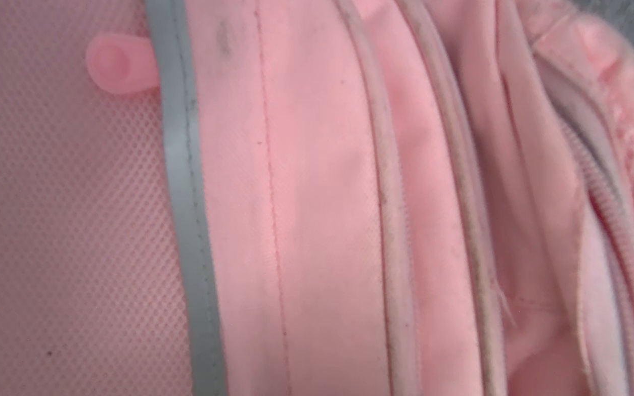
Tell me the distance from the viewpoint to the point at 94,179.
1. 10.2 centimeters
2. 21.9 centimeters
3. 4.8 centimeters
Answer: 1.
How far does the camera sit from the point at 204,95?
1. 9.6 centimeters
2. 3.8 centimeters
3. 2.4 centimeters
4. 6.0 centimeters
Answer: 1.
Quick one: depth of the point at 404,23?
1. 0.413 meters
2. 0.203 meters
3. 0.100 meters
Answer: 3.
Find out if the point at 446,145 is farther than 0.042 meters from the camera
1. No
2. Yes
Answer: 2.
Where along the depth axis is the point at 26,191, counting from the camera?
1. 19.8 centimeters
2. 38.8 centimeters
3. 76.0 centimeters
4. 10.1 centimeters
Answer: 4.
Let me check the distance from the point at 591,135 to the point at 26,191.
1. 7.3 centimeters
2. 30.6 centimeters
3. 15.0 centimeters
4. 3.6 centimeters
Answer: 3.
